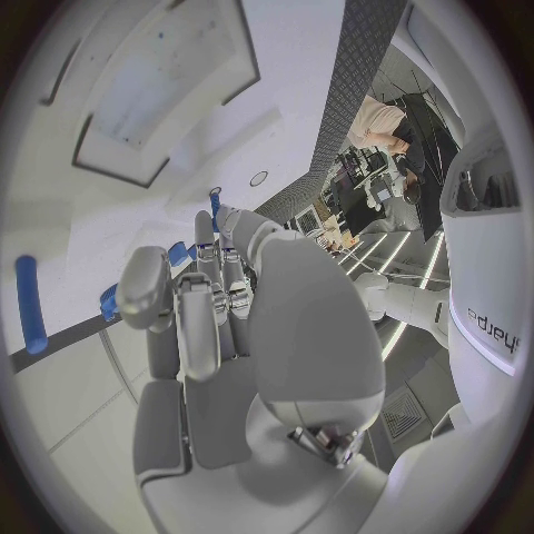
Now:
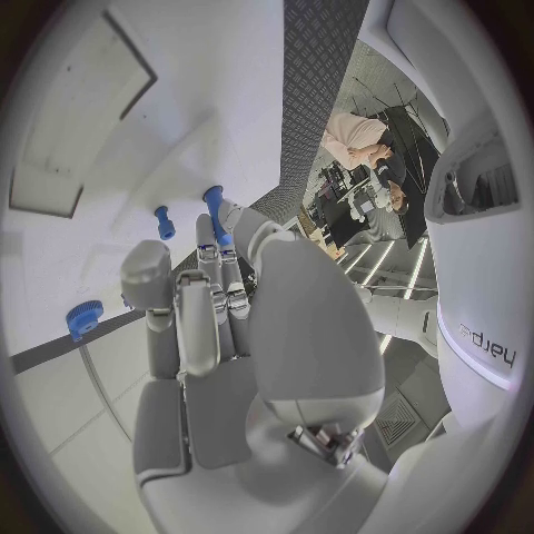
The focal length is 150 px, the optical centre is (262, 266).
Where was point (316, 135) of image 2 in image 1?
[345, 129]
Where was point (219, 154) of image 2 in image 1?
[272, 144]
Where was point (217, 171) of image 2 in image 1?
[268, 159]
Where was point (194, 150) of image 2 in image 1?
[254, 140]
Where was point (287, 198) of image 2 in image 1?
[312, 185]
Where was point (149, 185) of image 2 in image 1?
[213, 166]
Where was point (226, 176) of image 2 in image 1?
[272, 163]
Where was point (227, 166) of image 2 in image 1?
[274, 155]
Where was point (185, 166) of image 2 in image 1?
[244, 152]
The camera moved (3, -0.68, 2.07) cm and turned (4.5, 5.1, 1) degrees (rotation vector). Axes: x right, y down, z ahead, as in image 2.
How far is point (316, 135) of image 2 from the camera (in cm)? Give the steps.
Same point in image 1: (345, 129)
Lens distortion: too large to triangulate
Depth: about 15.8 cm
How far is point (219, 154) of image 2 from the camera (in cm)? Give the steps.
Same point in image 1: (272, 144)
Lens distortion: too large to triangulate
Depth: about 10.2 cm
